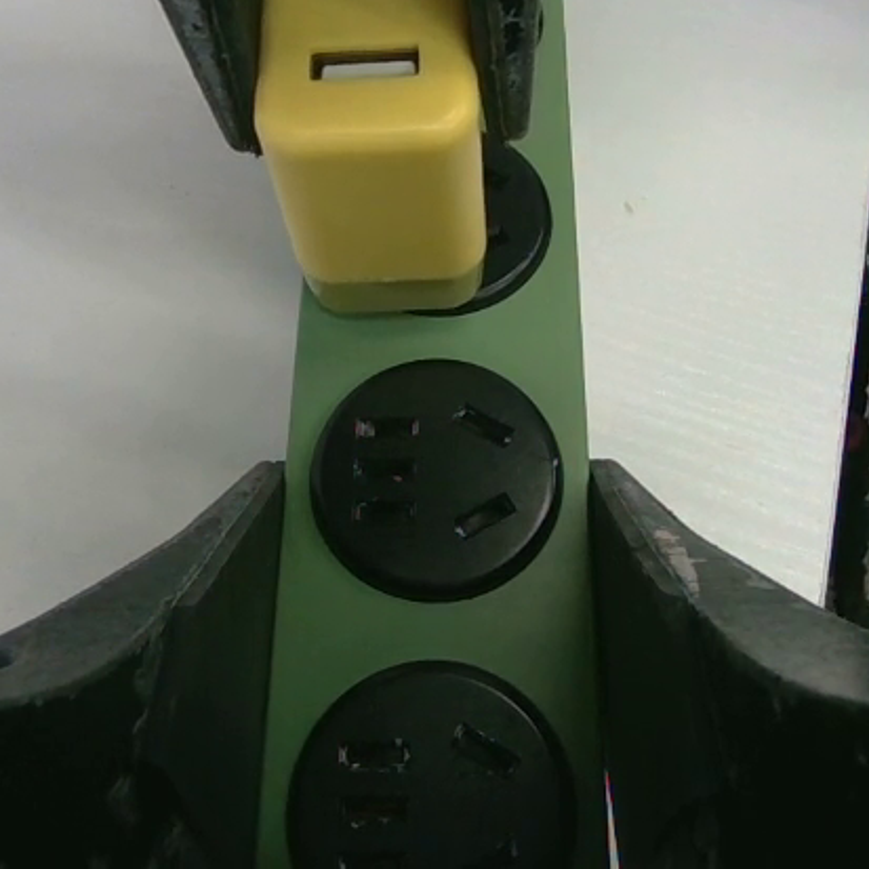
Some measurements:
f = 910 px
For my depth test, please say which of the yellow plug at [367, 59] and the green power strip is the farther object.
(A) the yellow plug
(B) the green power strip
B
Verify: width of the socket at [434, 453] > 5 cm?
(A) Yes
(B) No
B
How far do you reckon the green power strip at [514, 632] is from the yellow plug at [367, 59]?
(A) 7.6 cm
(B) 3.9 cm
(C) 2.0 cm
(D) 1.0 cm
A
